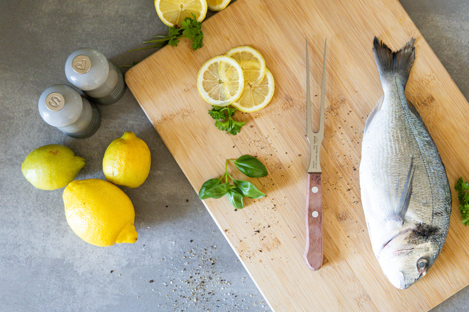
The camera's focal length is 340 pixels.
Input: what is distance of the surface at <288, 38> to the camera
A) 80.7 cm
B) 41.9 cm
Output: B
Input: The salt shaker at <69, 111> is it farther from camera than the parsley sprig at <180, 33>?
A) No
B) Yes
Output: A
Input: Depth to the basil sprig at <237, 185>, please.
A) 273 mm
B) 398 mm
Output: B
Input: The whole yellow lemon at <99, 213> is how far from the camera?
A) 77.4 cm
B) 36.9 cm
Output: B
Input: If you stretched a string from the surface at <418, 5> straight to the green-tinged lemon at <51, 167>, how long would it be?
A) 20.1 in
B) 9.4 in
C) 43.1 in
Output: A
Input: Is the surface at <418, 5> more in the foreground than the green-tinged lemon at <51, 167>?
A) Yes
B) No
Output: B
